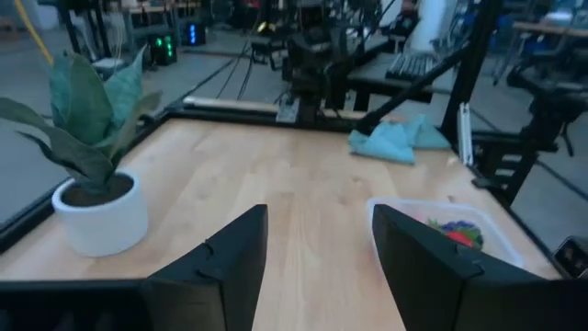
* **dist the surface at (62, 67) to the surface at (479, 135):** 84.9 centimeters.
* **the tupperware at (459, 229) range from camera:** 37.7 centimeters.
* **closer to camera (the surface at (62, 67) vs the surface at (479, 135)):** The surface at (62, 67).
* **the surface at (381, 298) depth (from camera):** 34.7 centimeters.
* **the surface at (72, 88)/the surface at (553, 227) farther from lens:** The surface at (553, 227).
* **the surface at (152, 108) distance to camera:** 31.0 centimeters.
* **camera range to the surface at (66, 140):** 28.6 centimeters.
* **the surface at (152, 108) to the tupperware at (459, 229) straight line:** 39.2 centimeters.
